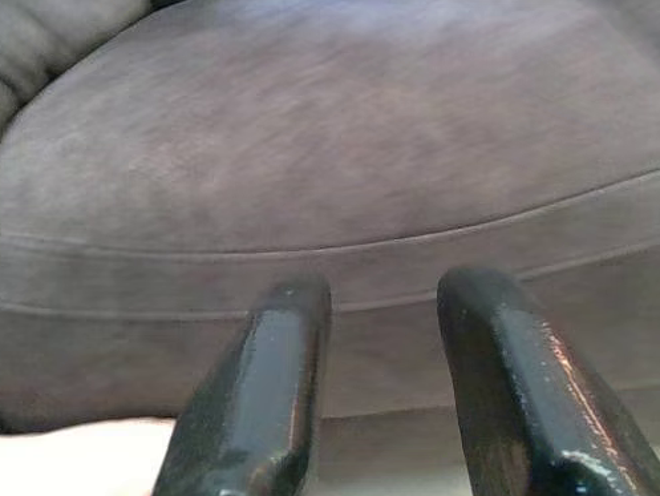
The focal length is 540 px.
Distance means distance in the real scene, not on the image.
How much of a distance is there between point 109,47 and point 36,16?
57 mm

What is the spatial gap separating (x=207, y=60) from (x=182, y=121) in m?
0.070

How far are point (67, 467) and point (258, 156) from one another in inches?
8.23

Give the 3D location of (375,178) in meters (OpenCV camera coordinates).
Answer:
(0.026, -0.041, 0.307)

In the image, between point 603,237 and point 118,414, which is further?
point 118,414

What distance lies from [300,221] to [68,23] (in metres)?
0.329

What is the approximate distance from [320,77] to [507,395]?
30.9 centimetres

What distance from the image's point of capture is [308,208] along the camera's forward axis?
0.305 m

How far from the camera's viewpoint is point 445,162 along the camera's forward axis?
309 mm

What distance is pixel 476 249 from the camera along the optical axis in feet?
1.014

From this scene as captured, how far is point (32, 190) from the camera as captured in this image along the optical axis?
1.034ft

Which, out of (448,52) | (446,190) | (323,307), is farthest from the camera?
(448,52)

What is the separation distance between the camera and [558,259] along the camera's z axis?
0.314 metres

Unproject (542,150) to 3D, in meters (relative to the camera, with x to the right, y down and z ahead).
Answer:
(0.126, -0.058, 0.312)

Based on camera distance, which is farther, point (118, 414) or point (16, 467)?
point (118, 414)

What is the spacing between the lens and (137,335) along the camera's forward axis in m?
0.321

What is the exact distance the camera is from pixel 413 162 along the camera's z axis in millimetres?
309

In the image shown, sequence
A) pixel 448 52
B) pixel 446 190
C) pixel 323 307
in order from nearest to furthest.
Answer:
pixel 323 307, pixel 446 190, pixel 448 52

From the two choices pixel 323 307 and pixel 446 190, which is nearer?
pixel 323 307

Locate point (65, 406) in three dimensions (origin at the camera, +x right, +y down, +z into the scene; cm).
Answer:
(-17.3, 10.3, 35.4)

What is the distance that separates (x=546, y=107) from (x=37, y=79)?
371mm

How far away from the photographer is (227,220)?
305 millimetres

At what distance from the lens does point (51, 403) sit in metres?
0.352
